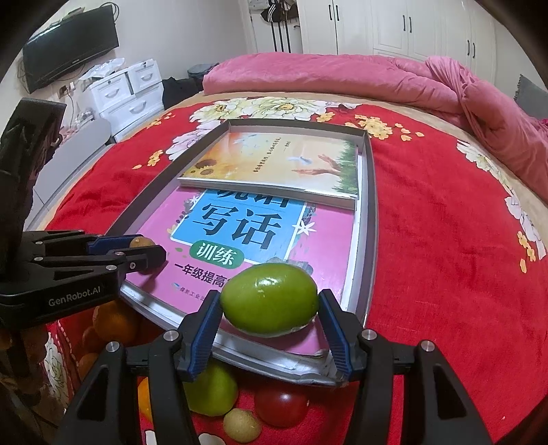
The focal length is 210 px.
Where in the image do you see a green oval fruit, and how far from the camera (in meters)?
(268, 299), 0.101 meters

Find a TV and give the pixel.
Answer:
(68, 48)

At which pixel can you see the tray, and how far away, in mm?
(372, 219), 147 mm

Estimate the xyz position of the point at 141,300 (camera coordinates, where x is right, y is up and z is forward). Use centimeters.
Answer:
(-10.8, -5.1, 14.5)

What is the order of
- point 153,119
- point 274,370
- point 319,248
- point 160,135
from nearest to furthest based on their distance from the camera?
point 274,370 → point 319,248 → point 160,135 → point 153,119

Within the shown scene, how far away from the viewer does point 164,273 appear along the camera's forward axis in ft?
0.53

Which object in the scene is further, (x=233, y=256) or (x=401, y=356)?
(x=233, y=256)

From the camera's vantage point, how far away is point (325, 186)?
0.632ft

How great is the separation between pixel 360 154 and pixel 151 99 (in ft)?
5.05

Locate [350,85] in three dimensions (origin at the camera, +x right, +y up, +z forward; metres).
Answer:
(0.227, 0.446, 0.452)

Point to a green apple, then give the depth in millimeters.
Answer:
(212, 393), 87 millimeters

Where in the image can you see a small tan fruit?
[241, 426]

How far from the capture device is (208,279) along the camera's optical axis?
154mm

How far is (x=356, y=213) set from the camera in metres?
0.18

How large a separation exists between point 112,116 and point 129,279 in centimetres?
136.0

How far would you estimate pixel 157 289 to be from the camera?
0.15 m

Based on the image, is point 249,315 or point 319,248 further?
point 319,248

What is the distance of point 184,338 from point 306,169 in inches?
7.88

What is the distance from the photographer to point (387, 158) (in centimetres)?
23.3

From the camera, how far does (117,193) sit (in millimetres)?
264

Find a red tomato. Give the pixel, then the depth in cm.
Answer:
(283,407), 8.5 cm

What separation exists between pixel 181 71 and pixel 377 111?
220.0cm

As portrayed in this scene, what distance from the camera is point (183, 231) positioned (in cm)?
18.9
